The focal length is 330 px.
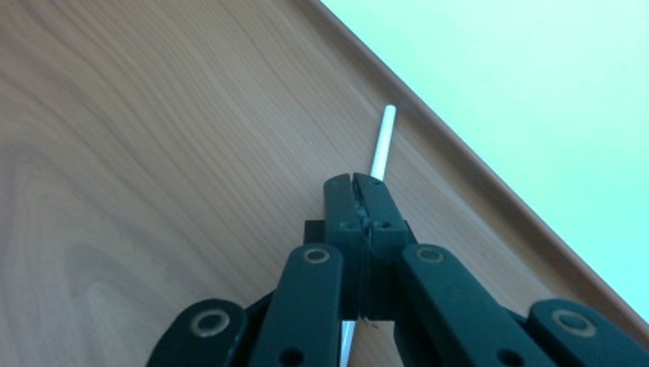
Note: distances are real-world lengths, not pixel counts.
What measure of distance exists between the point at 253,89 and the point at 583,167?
0.430 feet

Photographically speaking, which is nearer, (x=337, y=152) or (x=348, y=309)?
(x=348, y=309)

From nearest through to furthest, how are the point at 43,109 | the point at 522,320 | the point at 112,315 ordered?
the point at 522,320 → the point at 112,315 → the point at 43,109

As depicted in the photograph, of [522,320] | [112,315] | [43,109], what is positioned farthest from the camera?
[43,109]

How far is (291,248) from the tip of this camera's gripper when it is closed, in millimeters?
26

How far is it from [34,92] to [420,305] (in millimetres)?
160

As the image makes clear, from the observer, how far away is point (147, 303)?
10.9 centimetres

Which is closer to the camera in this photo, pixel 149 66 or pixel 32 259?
pixel 32 259

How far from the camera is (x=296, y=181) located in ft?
0.396

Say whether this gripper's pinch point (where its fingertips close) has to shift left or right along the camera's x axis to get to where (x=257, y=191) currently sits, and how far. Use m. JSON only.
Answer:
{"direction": "left", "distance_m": 0.032}

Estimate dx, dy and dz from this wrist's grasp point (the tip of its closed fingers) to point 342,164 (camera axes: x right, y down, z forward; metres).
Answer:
(-0.002, -0.013, 0.010)

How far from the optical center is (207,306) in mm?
58

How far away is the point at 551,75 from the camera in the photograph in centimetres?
13.7

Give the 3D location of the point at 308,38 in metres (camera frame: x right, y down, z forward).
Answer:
(-0.006, -0.059, 0.136)

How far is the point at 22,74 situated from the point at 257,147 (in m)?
0.101

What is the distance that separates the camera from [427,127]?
0.398 feet

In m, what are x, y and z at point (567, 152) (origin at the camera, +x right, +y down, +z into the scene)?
(0.094, -0.012, 0.128)

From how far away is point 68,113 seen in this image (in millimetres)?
128

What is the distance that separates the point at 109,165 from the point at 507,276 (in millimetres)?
147

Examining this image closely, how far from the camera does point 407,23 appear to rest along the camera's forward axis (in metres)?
0.143

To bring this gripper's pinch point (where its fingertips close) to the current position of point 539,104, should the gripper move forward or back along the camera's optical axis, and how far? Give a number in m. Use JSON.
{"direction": "forward", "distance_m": 0.021}

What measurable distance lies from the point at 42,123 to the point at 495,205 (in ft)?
0.561

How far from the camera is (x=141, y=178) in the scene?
0.121 m

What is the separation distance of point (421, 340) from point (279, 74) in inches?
4.23

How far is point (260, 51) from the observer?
0.444 ft

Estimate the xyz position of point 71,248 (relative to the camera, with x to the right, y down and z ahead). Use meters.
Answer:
(-0.087, 0.023, 0.114)
